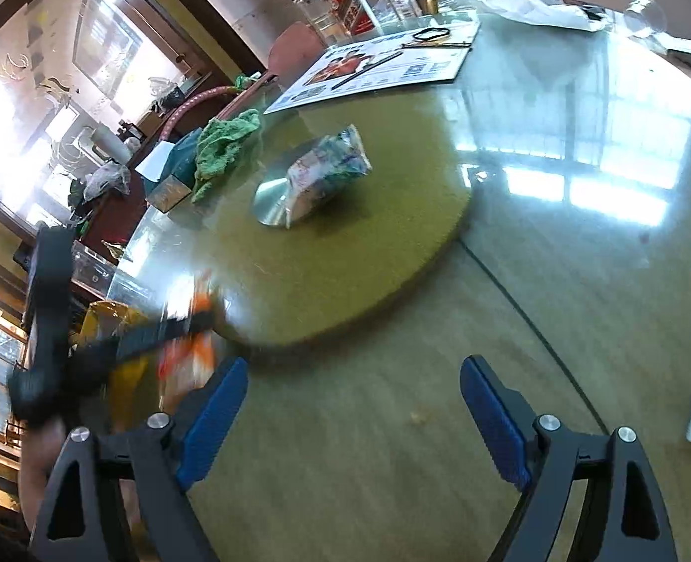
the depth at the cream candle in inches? I'd need a view that shows the cream candle, and this one doesn't.
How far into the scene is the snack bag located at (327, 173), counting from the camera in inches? approx. 9 in
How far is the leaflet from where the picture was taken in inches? approx. 14 in
